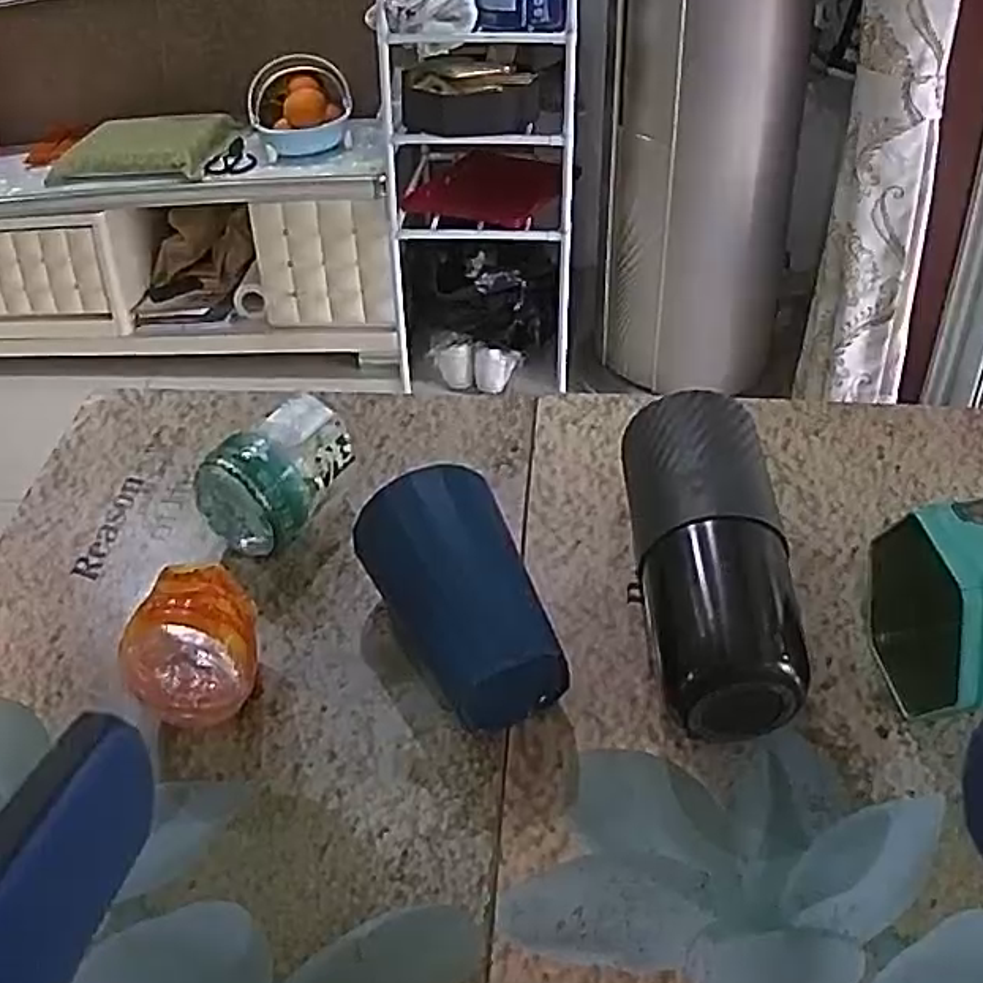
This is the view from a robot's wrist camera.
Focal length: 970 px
The arm must reach the black tumbler seen at <707, 522>, starting from the dark blue ribbed plastic cup seen at <435, 544>; which direction across the image is that, left or right?
=> Right.
In the horizontal range covered by the dark blue ribbed plastic cup seen at <435, 544> and the black tumbler seen at <707, 522>, is the dark blue ribbed plastic cup seen at <435, 544> at the left or right end?
=> Left.
